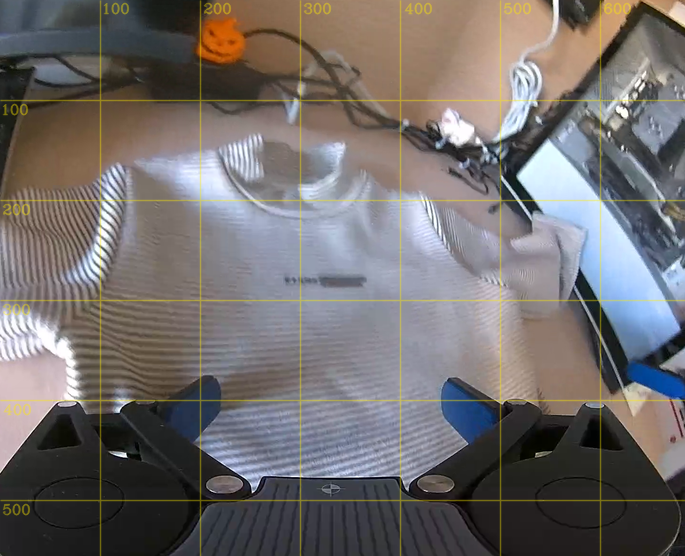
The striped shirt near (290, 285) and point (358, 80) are 28 centimeters apart.
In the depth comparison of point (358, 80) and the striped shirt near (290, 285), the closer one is the striped shirt near (290, 285).
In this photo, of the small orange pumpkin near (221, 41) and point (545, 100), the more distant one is point (545, 100).
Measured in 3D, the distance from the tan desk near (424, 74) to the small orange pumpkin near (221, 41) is 26 centimeters.
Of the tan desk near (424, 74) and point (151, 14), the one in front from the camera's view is point (151, 14).
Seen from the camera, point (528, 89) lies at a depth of 41 centimeters.
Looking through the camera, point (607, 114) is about 38 centimeters away.
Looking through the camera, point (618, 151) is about 37 centimeters away.
